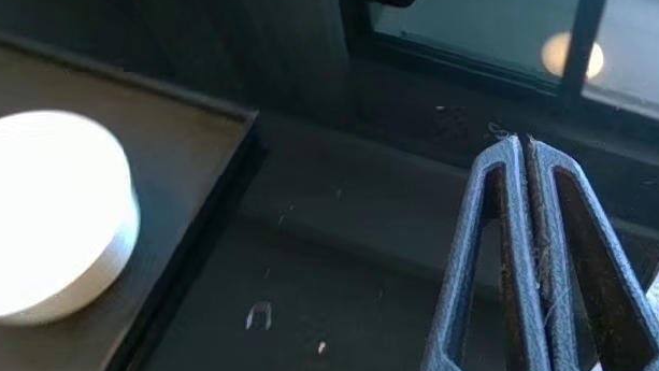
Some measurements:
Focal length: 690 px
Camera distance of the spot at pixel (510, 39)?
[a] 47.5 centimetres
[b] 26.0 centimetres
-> [a] 47.5 centimetres
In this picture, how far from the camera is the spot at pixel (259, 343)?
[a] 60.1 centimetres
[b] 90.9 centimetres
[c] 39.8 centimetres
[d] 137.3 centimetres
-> [c] 39.8 centimetres
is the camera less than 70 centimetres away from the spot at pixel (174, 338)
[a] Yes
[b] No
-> [a] Yes
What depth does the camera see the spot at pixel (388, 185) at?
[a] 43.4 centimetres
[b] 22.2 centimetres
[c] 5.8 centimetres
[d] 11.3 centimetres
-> [a] 43.4 centimetres
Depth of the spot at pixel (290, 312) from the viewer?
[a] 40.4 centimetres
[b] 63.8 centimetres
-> [a] 40.4 centimetres
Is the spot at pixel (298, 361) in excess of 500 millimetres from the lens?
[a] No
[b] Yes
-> [a] No
